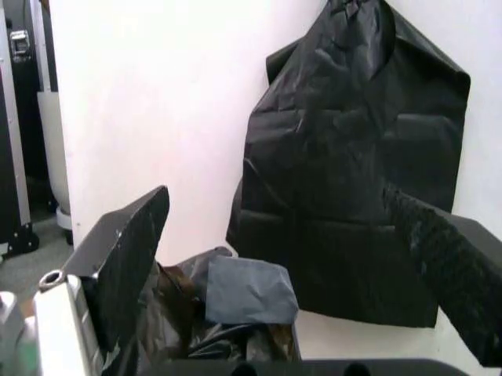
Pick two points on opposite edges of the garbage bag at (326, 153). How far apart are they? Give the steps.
Physical span ≈ 29.5 cm
Opposite edges: (246, 142), (457, 173)
Span in pixels = √((457 - 246)² + (173 - 142)²) = 213 px
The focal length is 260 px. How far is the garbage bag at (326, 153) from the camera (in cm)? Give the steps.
Depth = focal length · physical span / span in pixels = 260 · 29.5 / 213 = 36.0 cm
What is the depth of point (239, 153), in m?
0.469
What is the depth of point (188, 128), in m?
0.512
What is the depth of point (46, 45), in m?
1.107
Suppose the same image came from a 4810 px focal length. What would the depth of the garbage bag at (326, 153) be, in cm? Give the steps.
Depth = focal length · physical span / span in pixels = 4810 · 29.5 / 213 = 666.2 cm
